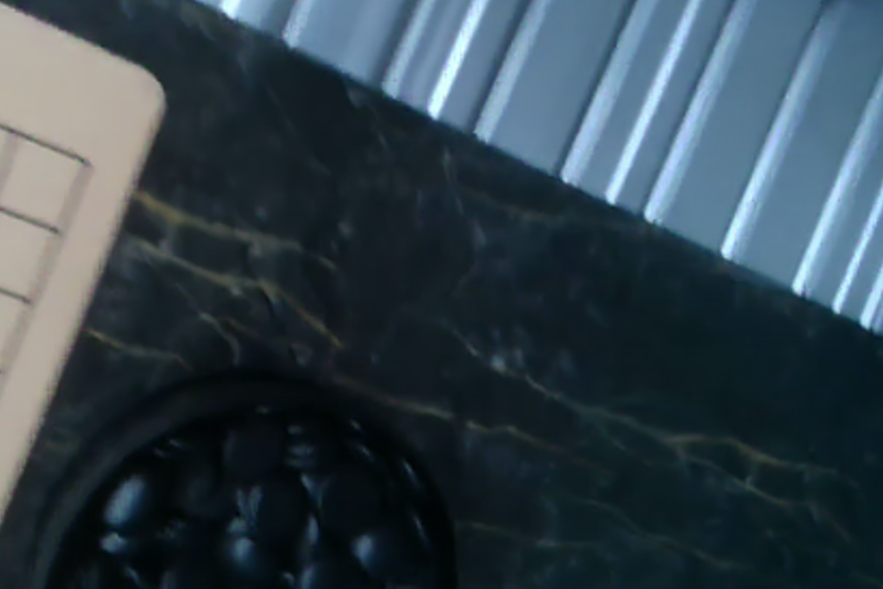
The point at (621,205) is 0.0 cm above the table.
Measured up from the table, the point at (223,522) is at 3.6 cm.
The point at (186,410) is 4.4 cm above the table.
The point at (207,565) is 3.9 cm above the table.
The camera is 31.4 cm above the table.
